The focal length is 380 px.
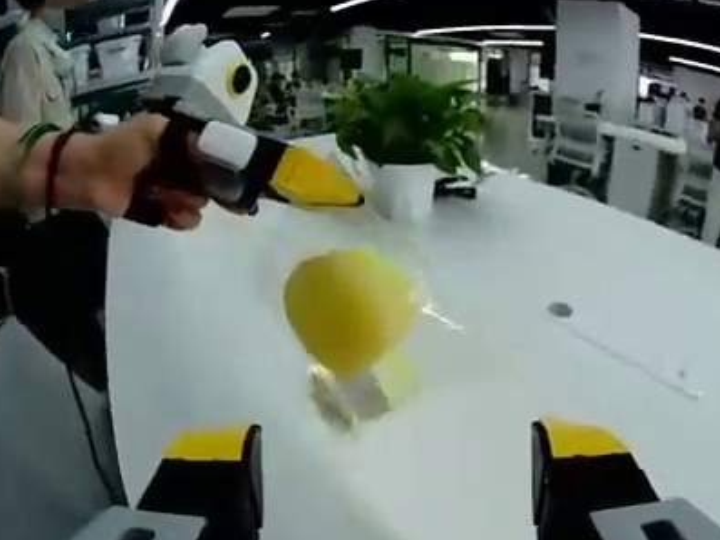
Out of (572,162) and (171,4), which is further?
(171,4)

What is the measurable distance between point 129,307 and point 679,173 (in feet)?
11.259

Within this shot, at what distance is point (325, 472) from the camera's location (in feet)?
1.056

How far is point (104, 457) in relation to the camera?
31.5 cm

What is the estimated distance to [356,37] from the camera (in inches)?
214.22

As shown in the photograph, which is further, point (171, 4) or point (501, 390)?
point (171, 4)

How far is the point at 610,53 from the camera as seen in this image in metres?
3.779

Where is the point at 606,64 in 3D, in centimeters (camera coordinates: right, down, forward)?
(331.0, -283.5, 387.6)

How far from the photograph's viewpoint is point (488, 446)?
33.1cm

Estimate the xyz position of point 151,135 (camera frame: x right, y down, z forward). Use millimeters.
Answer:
(-136, -85, 210)

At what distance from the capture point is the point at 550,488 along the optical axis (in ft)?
0.218

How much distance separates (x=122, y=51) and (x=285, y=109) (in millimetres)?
4199

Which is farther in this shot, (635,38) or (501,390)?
(635,38)

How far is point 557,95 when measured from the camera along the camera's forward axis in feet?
14.869

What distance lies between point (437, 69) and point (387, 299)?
6229mm

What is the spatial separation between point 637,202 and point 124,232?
3276 mm

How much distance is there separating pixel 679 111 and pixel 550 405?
5698 mm

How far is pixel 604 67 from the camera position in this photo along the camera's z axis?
3908 millimetres

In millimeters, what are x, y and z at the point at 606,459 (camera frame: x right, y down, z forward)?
(57, 46, 68)

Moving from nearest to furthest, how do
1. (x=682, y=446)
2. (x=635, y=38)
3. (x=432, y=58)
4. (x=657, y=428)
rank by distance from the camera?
(x=682, y=446) → (x=657, y=428) → (x=635, y=38) → (x=432, y=58)

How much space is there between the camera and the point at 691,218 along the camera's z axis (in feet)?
6.951

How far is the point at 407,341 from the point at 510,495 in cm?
24.5

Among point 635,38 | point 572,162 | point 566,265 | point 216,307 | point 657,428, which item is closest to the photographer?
point 657,428
